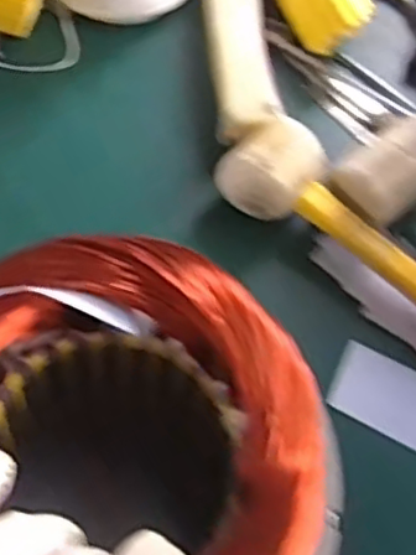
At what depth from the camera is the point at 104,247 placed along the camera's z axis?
270 millimetres

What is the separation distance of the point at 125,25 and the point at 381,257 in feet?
0.858

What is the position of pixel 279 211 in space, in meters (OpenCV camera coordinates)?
(0.043, -0.041, 0.484)

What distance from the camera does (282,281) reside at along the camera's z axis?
0.495 meters

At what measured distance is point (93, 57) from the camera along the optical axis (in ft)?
1.872

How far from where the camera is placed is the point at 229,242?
1.644ft

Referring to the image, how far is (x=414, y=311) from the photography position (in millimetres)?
484

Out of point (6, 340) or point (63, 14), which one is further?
point (63, 14)

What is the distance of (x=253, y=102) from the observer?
520mm

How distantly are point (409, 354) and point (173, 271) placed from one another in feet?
0.835

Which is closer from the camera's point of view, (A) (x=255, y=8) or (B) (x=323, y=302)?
(B) (x=323, y=302)

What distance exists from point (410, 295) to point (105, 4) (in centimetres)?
29.5

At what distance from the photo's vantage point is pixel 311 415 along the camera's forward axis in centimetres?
26.0

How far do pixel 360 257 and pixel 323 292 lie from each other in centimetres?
3.1

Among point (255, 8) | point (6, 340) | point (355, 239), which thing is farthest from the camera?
point (255, 8)

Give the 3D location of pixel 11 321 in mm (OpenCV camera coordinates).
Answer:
(-68, 15, 272)

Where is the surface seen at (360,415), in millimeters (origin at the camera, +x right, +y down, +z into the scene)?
(86, 77, 465)

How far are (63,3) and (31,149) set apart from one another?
126 millimetres

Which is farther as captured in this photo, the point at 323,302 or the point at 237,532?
the point at 323,302

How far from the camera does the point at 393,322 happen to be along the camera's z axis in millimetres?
491

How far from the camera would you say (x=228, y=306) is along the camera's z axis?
26.4 centimetres

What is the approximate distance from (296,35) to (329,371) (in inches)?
10.12

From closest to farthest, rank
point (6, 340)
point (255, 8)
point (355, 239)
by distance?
point (6, 340), point (355, 239), point (255, 8)
